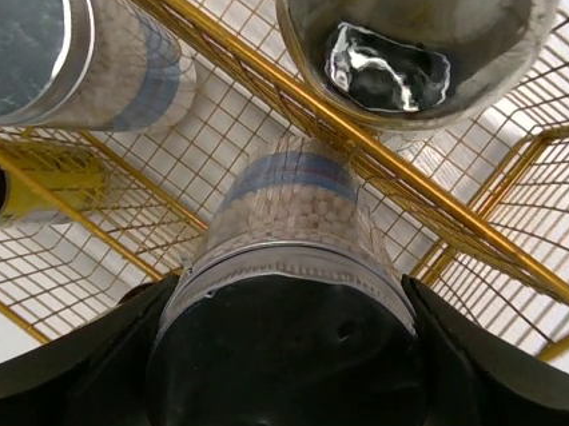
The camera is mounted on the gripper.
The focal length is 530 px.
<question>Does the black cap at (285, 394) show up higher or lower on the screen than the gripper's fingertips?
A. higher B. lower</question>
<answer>B</answer>
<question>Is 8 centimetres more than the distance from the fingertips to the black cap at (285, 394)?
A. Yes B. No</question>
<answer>A</answer>
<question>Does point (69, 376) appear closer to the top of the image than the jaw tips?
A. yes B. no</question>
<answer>B</answer>
